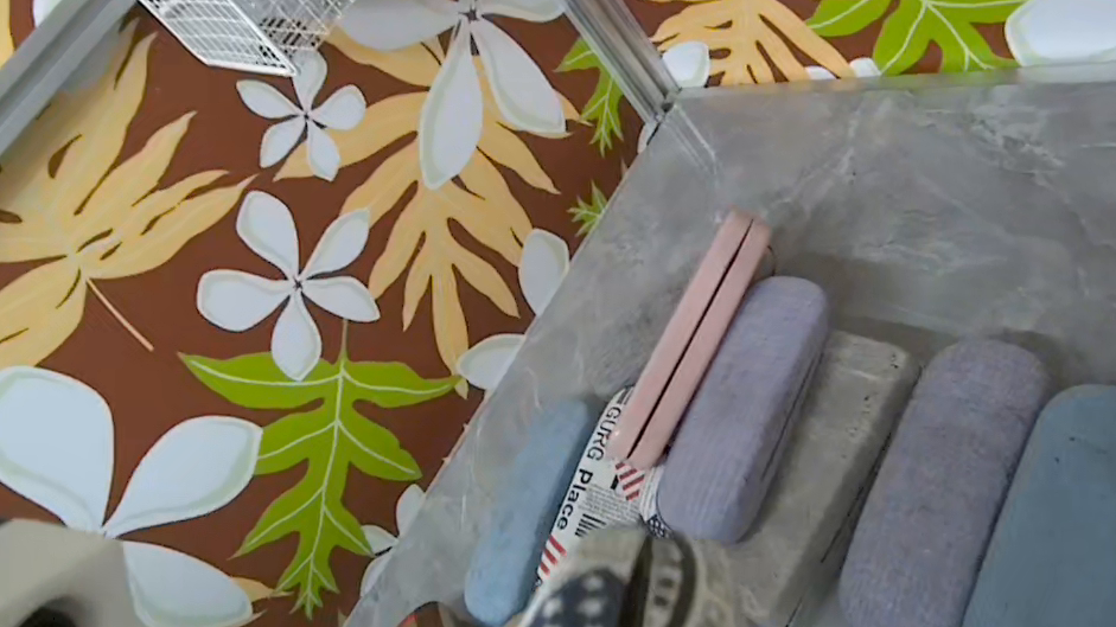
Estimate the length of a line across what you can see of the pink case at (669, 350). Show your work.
True size ≈ 16.1 cm
Opposite edges: (612, 458), (743, 212)
Size in the image = √((743 - 612)² + (458 - 212)²) = 279 px
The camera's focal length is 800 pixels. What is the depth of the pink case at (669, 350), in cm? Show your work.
Depth = focal length × true size / size in the image = 800 × 16.1 / 279 = 46.2 cm
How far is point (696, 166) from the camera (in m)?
0.71
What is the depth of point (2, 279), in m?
0.53
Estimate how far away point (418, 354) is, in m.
0.74
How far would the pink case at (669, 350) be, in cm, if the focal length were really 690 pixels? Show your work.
Depth = focal length × true size / size in the image = 690 × 16.1 / 279 = 39.8 cm
